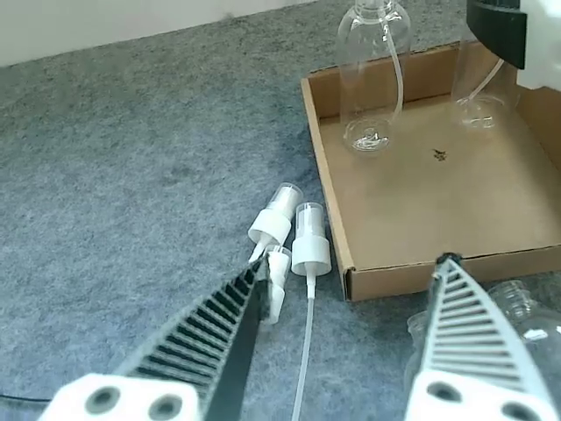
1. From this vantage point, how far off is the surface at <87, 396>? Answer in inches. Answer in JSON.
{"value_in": 2.9}
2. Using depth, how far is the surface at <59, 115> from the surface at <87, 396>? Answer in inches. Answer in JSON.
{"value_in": 14.0}
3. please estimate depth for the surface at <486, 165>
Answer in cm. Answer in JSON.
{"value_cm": 25.8}
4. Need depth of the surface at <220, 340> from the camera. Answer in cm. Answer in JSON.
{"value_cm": 9.5}
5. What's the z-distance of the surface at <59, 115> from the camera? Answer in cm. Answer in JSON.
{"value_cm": 36.3}
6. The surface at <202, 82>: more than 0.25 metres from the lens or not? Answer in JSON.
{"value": true}
